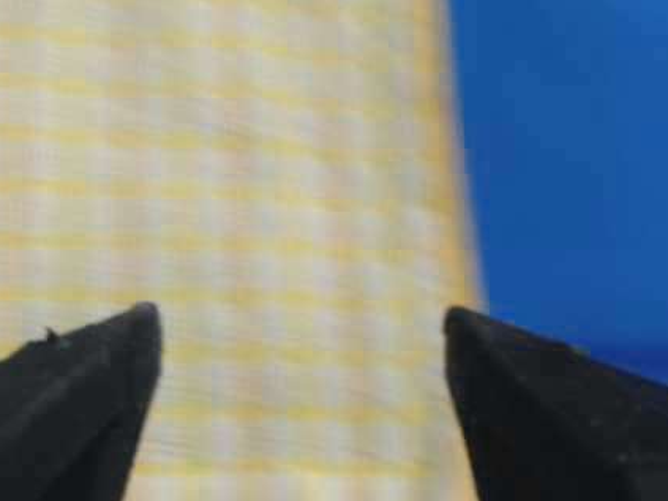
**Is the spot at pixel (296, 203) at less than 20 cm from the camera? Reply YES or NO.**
NO

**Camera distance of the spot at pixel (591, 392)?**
From where the picture was taken, the spot at pixel (591, 392) is about 10.6 cm away.

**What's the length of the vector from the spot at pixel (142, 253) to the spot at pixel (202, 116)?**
distance from the spot at pixel (142, 253) to the spot at pixel (202, 116) is roughly 4.0 cm

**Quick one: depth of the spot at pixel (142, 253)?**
From the lens, the spot at pixel (142, 253) is about 24.0 cm away.

